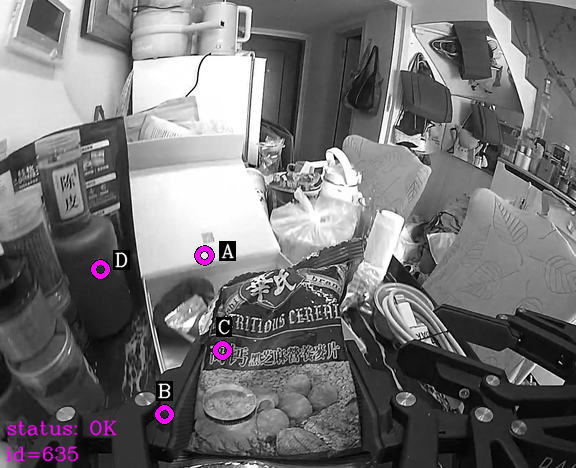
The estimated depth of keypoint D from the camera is 28.2 centimetres.
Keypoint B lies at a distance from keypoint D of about 28.9 centimetres.
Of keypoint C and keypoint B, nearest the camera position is keypoint B.
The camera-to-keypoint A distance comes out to 40.5 centimetres.
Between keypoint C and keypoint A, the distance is 33.1 centimetres.
